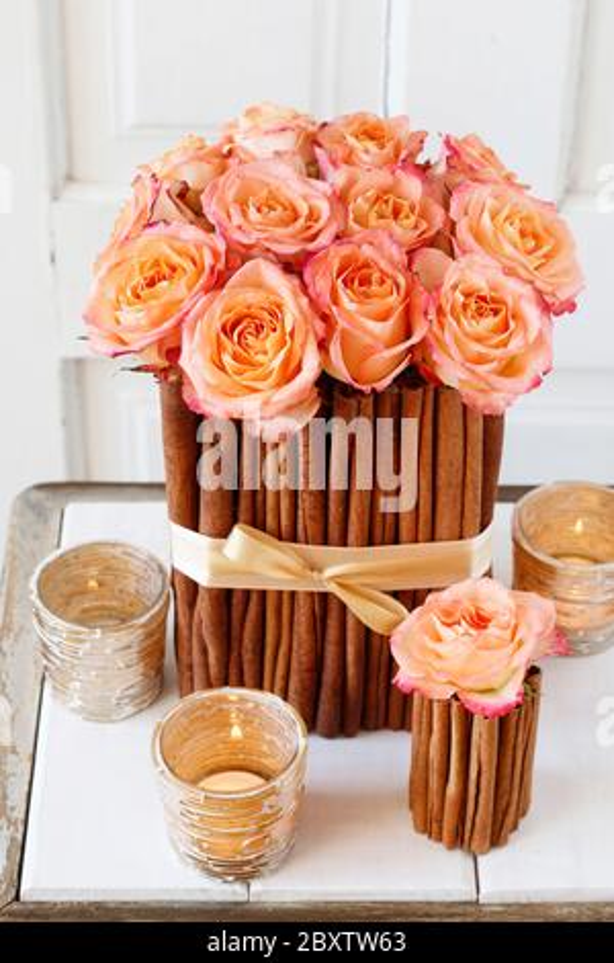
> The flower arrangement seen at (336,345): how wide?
Around 18.5 centimetres
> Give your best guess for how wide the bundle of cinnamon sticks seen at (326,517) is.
Around 12.9 centimetres
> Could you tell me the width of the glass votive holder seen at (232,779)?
Around 6.0 centimetres
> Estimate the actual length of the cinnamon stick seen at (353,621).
Around 14.3 centimetres
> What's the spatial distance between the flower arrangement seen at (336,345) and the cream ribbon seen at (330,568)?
Around 11.8 centimetres
